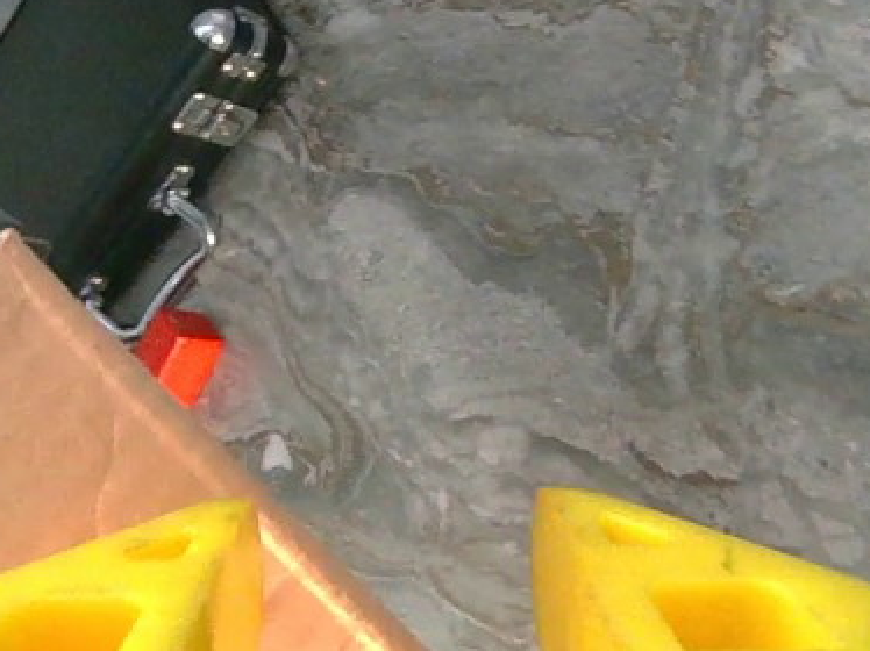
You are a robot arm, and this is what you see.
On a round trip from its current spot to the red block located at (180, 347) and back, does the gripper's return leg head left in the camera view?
no
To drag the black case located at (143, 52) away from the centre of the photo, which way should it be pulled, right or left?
left
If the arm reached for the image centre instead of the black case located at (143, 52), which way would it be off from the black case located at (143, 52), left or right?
right
